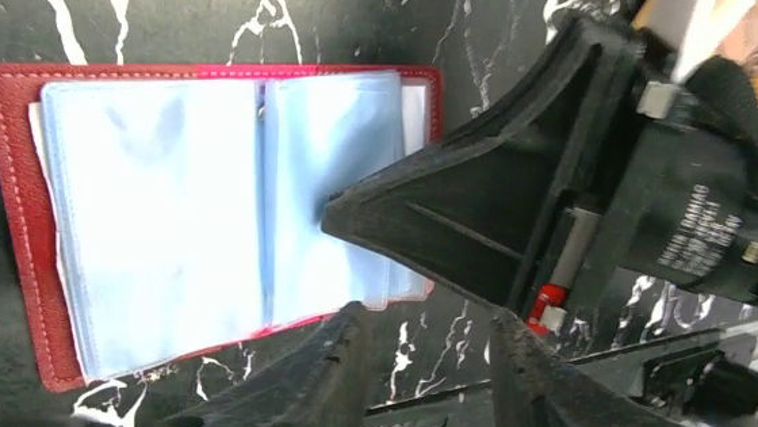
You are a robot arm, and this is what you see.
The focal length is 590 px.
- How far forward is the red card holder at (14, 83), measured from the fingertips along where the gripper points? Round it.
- 2 in
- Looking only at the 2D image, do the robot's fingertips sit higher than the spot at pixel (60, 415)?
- yes
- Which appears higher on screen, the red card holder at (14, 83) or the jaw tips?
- the red card holder at (14, 83)
